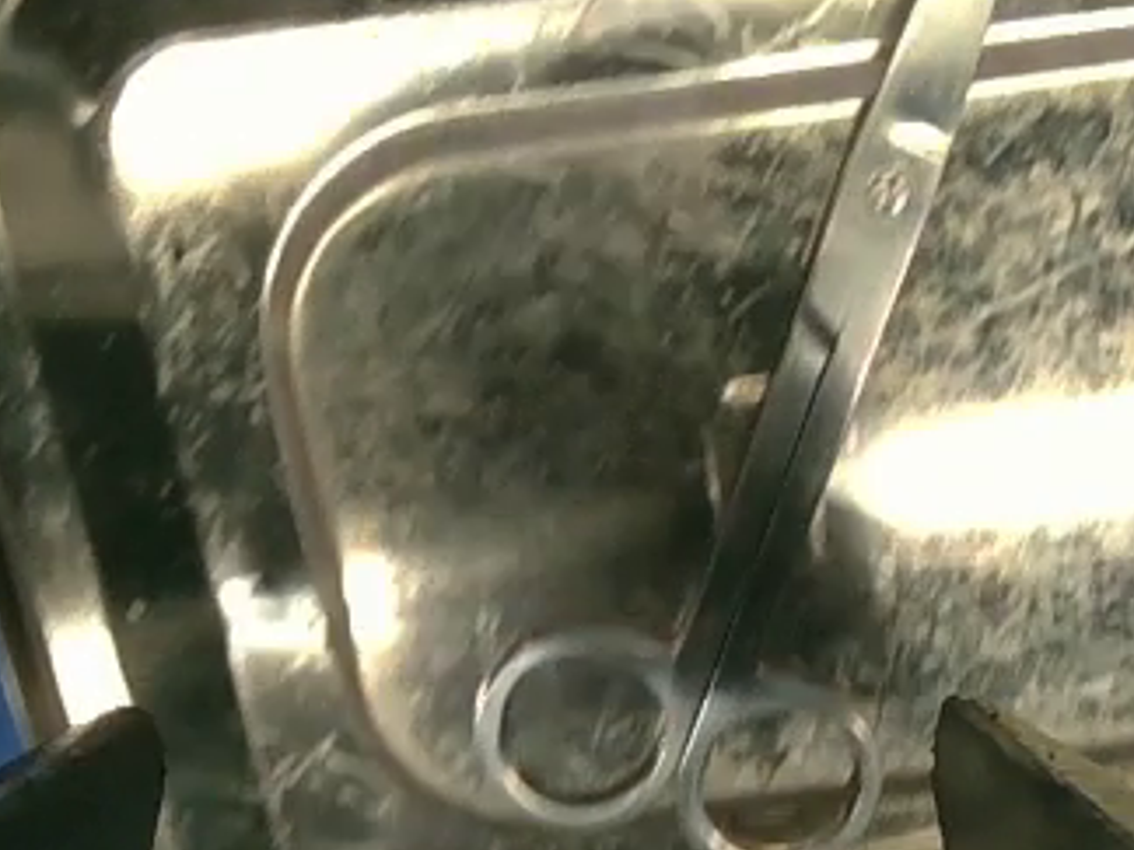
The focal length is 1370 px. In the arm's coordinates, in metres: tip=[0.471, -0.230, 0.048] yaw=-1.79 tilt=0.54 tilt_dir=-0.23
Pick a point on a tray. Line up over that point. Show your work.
Tray: at (348, 145)
Spot straight below the gripper: (555, 637)
Gap right in the image ≈ -0.022 m
Gap up in the image ≈ 0.060 m
Image right, in the arm's axes = (cos(yaw), sin(yaw)) = (cos(-1.79), sin(-1.79)) = (-0.217, -0.976)
Image up, in the arm's axes = (-sin(yaw), cos(yaw)) = (0.976, -0.217)
Move = gap right × image right + gap up × image up = -0.022 × (-0.217, -0.976) + 0.060 × (0.976, -0.217) = (0.063, 0.008) m
Target = tip + move = (0.471, -0.230) + (0.063, 0.008) = (0.534, -0.222) m
Length of the move = √(0.063² + 0.008²) = 0.064 m
Lined up before the move (within 0.02 m)? 0.064 ≥ 0.02, so no
